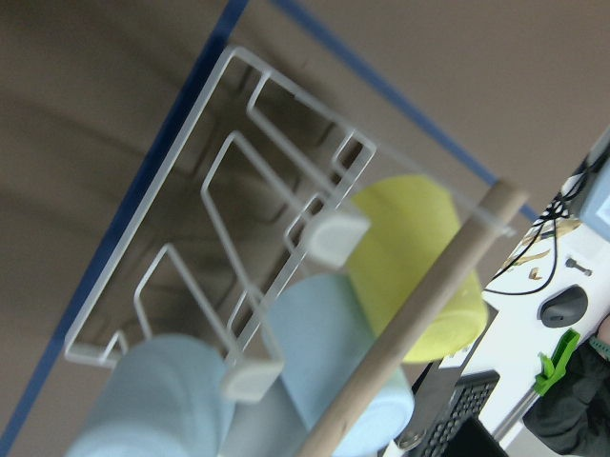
pixel (x=147, y=85) camera depth:
25.5 cm
pixel (x=1, y=336) camera depth:
28.7 cm
pixel (x=127, y=72) camera depth:
24.7 cm
